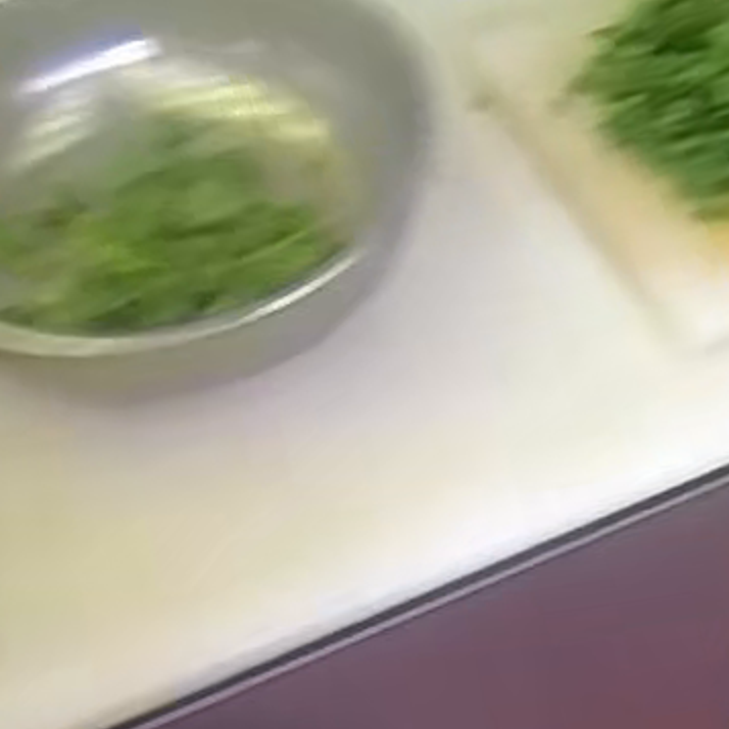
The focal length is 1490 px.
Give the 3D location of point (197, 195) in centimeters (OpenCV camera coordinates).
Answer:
(-9.3, -9.4, 84.1)

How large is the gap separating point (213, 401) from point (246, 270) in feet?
0.268

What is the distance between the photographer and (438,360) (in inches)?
30.59

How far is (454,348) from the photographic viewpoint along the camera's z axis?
30.67 inches

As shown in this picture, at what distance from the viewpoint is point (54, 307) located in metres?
0.799

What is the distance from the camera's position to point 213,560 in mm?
706

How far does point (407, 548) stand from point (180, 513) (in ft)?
0.362

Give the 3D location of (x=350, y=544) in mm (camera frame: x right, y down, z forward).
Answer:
(-7, 87, 716)

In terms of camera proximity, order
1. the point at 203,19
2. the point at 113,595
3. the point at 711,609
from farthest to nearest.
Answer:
the point at 711,609, the point at 203,19, the point at 113,595

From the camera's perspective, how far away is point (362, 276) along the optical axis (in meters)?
0.750

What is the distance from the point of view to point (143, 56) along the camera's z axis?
870mm

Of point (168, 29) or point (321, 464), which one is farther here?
point (168, 29)

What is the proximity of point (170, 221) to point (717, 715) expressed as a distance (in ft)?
1.938

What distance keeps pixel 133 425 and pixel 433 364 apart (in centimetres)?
15.6

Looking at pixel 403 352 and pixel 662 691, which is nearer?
pixel 403 352

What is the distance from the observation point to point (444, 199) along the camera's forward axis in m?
0.855

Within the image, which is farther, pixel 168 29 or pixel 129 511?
pixel 168 29

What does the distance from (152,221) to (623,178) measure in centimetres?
26.5

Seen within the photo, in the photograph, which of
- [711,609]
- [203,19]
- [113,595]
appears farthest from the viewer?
[711,609]

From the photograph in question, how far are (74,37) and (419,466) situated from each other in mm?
327

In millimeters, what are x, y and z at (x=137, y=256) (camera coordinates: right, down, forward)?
(-122, -58, 815)

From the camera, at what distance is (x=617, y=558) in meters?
0.918

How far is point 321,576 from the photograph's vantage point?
2.305 ft
